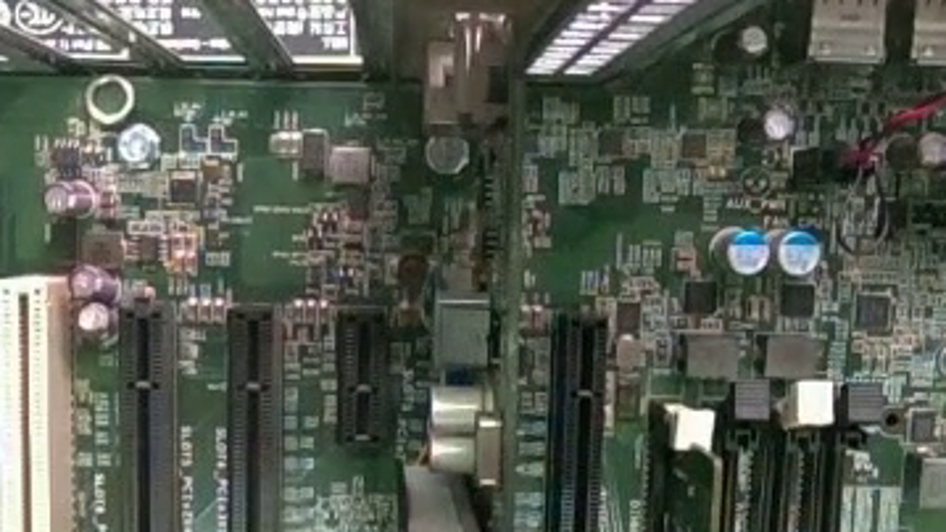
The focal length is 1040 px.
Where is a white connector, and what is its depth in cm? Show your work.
Pixel: (38, 433)
Edge pixels: (2, 507), (73, 506)
Size in pixels = sqrt((73 - 2)^2 + (507 - 506)^2) = 71 px
True size: about 1.3 cm
Depth = focal length * true size / size in pixels = 1040 * 1.3 / 71 = 19.0 cm
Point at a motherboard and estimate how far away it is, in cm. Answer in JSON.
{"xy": [862, 467], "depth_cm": 20.2}
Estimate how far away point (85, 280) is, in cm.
19.2
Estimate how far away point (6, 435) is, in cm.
19.0
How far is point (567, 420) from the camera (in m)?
0.199
